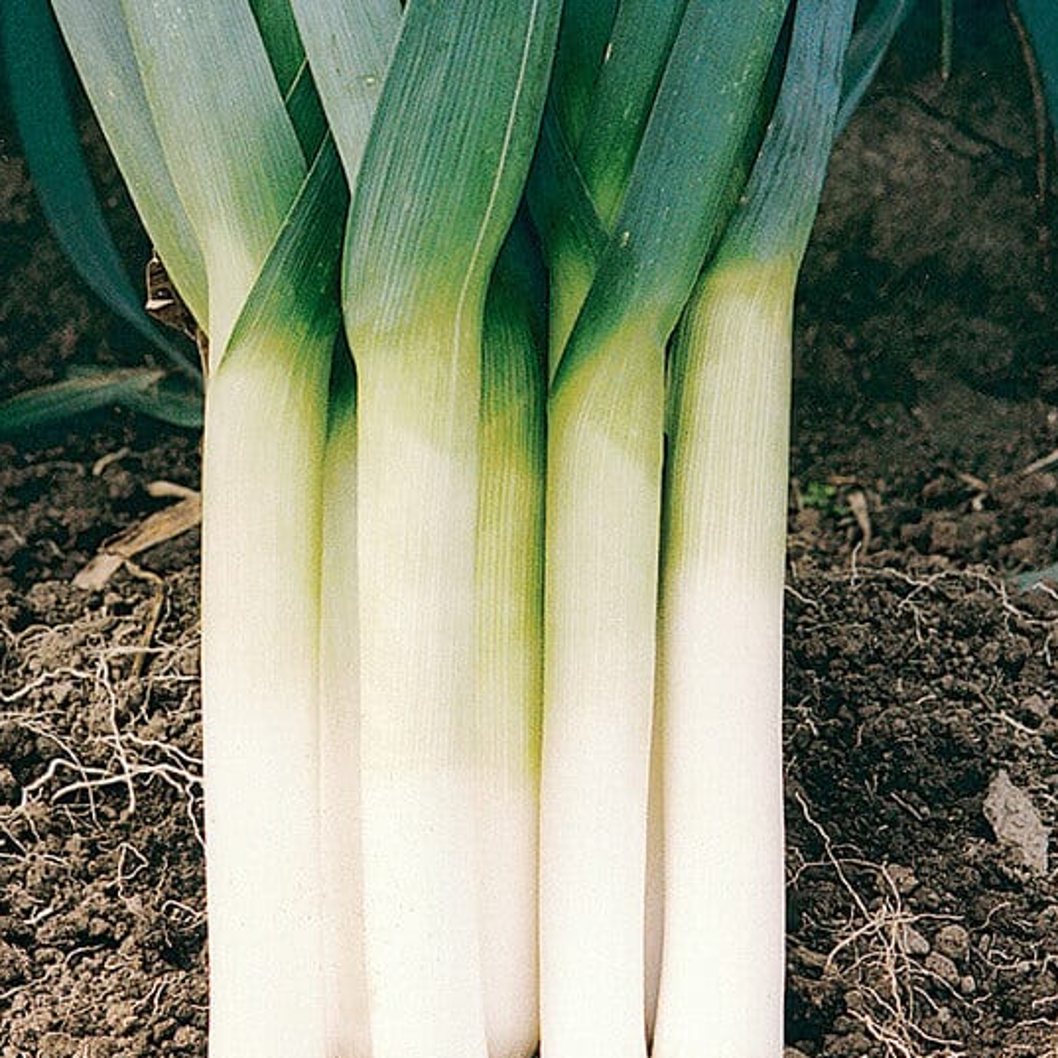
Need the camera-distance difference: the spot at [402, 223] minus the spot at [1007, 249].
-47.0 cm
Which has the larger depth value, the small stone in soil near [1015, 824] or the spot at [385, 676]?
the small stone in soil near [1015, 824]
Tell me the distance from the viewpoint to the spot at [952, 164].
131.3 cm
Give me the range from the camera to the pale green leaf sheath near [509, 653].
89.1 cm
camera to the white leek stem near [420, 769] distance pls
86.0 cm
